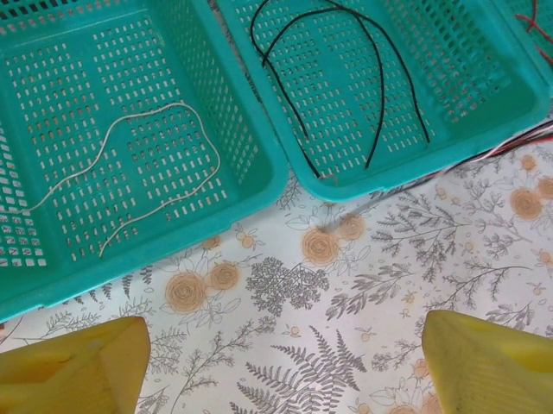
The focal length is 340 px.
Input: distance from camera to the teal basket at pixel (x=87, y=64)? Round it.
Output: 15 in
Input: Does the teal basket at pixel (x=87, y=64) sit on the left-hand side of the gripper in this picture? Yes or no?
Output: yes
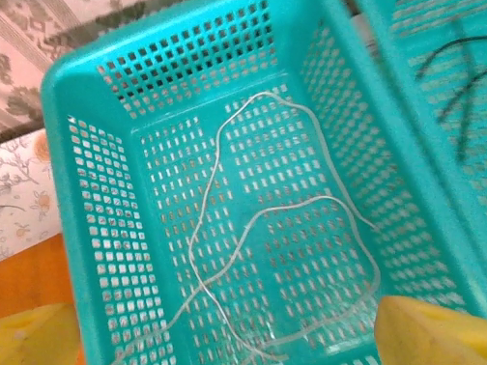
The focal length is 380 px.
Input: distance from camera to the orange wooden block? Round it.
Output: 15 in
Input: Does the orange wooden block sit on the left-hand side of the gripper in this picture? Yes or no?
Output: yes
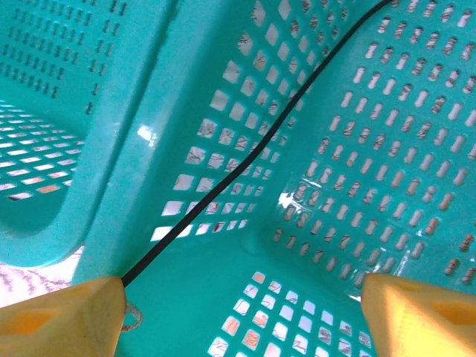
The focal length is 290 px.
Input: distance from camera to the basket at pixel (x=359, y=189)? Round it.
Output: 7 in
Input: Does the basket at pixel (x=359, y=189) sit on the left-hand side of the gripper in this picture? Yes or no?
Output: no
